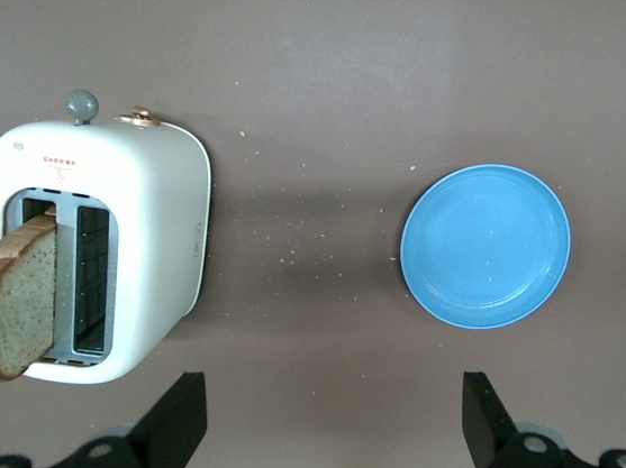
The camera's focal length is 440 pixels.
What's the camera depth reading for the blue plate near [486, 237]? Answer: 522 mm, roughly.
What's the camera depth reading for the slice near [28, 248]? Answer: 314 mm, roughly.
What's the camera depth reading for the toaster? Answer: 337 mm, roughly.
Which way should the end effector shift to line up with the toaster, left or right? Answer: left
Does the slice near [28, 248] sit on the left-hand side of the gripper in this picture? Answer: Yes
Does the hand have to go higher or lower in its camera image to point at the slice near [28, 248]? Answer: Direction: up.
